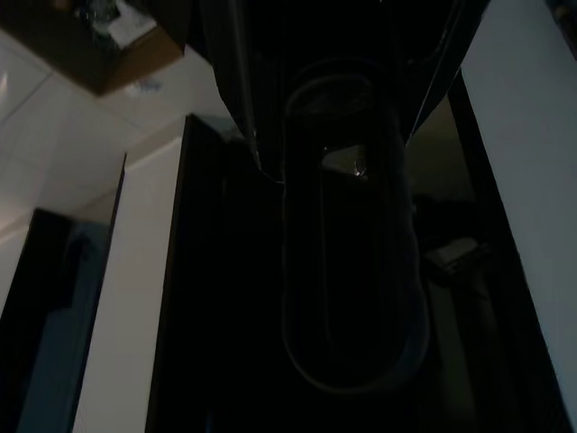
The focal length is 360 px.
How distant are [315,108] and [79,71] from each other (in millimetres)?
952

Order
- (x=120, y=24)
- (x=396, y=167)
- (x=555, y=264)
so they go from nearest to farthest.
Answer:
1. (x=396, y=167)
2. (x=555, y=264)
3. (x=120, y=24)

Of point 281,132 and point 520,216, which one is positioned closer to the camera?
point 281,132

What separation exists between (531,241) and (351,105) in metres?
0.57

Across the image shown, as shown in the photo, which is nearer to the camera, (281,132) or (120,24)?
(281,132)

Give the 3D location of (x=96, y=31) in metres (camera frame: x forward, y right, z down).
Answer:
(0.829, -0.456, -0.453)

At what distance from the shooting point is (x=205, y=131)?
1.17 metres

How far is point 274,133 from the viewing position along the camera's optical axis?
0.235 ft

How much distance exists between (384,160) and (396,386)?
1.48 inches

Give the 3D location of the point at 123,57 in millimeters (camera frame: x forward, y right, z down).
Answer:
(867, -409, -408)

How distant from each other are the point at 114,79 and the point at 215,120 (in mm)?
367

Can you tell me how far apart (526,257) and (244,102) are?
57.7 centimetres

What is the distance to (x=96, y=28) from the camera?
31.68 inches

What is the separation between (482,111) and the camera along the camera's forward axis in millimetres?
623

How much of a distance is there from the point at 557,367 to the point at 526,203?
23.3 cm

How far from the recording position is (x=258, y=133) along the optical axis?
0.236 feet

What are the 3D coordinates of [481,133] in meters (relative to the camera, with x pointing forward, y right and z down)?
(0.612, 0.334, -0.156)

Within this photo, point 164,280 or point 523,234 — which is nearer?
point 523,234

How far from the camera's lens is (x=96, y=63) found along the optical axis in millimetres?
853

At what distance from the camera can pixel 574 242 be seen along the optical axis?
490 millimetres

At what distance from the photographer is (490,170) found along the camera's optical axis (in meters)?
0.58

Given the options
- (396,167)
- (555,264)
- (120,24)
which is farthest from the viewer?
(120,24)

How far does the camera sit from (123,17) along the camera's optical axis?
0.77 metres
